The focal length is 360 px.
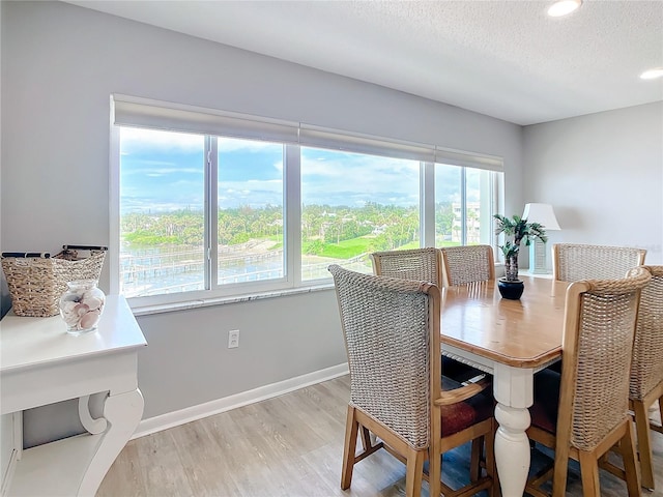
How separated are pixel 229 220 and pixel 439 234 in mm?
2144

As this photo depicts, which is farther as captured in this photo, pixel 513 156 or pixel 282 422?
pixel 513 156

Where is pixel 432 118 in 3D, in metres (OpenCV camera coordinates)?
(0.93, -1.20, 3.35)

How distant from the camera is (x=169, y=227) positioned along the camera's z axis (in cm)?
219

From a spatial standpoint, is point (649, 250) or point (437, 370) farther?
point (649, 250)

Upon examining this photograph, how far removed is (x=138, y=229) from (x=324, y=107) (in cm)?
153

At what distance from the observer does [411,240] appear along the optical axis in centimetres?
340

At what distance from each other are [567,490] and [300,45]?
2.69 m

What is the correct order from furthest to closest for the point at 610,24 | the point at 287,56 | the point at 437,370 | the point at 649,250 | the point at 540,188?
1. the point at 540,188
2. the point at 649,250
3. the point at 287,56
4. the point at 610,24
5. the point at 437,370

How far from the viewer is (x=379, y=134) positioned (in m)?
2.98

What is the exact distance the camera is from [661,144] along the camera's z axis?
3.27 m

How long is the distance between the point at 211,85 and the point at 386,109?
1449 mm

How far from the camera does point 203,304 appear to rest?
2.19 meters

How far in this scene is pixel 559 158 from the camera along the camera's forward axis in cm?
395

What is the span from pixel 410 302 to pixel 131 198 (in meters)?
1.72

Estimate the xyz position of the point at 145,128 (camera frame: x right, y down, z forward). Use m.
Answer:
(-1.03, -0.66, 2.00)

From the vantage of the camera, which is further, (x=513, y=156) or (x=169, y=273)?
(x=513, y=156)

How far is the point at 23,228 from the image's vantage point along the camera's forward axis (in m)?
1.72

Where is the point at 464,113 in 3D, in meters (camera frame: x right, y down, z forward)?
(1.33, -1.35, 3.63)

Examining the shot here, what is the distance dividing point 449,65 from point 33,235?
2668 millimetres

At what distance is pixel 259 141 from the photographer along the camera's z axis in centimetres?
237

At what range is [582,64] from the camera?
2.47 meters

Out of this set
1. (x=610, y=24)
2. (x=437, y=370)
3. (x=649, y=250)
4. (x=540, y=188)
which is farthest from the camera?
(x=540, y=188)
